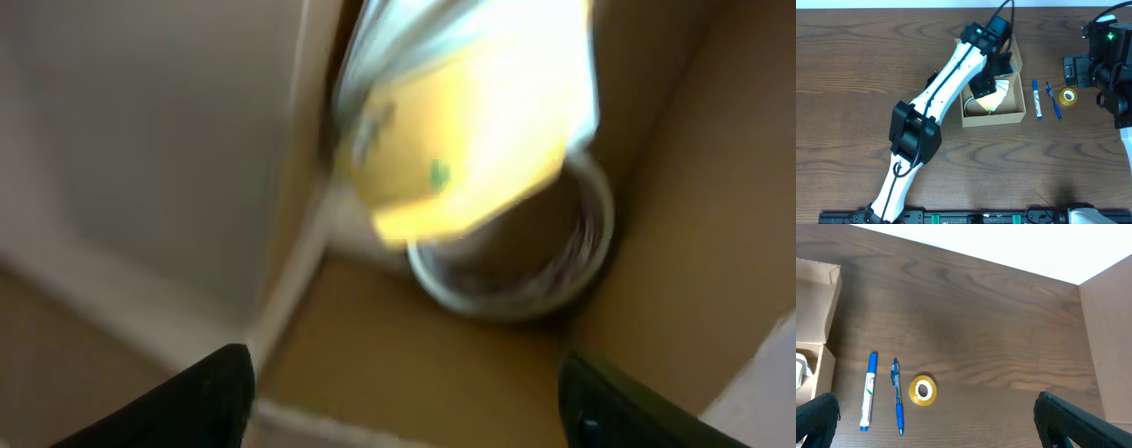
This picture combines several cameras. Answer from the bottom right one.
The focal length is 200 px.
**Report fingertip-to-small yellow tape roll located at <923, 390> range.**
Straight-line range from the fingertips to the small yellow tape roll located at <923, 390>: 12.7 inches.

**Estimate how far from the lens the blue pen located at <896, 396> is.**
The camera sees the blue pen located at <896, 396> at a depth of 15.4 inches.

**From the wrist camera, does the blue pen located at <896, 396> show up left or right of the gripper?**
In this image, the blue pen located at <896, 396> sits on the gripper's left.

